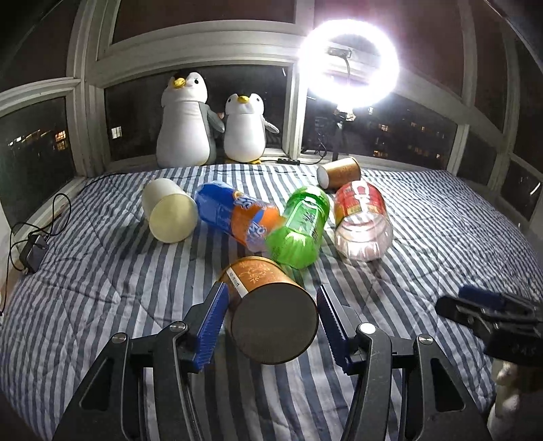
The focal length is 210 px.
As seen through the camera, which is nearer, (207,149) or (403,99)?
(207,149)

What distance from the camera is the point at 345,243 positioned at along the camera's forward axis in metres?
0.267

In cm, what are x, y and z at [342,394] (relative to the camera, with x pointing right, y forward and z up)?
(5.8, 12.8, -13.5)

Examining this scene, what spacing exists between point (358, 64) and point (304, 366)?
71.9cm

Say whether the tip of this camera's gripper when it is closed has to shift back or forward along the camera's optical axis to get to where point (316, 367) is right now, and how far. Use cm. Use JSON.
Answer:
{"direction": "forward", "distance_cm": 2.0}

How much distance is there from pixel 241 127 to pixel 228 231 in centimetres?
36.5

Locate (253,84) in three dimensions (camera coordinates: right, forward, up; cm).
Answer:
(-5.8, 52.1, 44.7)

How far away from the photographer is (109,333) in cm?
14.7

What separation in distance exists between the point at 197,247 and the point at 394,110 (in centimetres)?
81.1

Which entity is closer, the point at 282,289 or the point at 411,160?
the point at 282,289

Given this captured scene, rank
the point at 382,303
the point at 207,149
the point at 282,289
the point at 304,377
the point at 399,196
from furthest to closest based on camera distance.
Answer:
the point at 207,149, the point at 399,196, the point at 382,303, the point at 304,377, the point at 282,289

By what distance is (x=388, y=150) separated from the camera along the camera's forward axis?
2.311ft

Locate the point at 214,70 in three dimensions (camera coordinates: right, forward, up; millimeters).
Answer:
(-174, 469, 482)

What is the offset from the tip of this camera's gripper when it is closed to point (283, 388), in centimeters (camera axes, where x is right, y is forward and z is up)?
(0.9, 0.4, -9.2)

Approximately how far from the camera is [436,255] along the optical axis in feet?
0.916

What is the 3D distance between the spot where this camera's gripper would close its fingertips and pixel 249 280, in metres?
0.023

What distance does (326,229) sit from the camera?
0.317m

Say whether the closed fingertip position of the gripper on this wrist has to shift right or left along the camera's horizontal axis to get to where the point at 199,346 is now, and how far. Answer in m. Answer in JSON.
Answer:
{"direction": "left", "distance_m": 0.028}

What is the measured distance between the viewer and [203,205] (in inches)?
10.88

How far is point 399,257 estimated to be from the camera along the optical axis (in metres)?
0.273

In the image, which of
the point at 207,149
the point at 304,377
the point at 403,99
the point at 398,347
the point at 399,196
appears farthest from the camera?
the point at 403,99

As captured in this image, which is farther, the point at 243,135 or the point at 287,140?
the point at 287,140

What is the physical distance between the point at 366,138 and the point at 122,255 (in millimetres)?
799

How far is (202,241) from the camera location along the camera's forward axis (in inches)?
11.03

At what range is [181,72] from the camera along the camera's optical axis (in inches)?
15.21

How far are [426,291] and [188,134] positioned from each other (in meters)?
0.585

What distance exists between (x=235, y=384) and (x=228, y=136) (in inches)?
21.57
